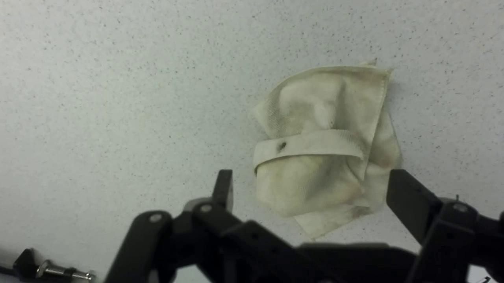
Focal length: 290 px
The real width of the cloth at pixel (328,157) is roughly 16.1 cm.
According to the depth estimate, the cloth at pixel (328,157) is 30.0 cm from the camera.
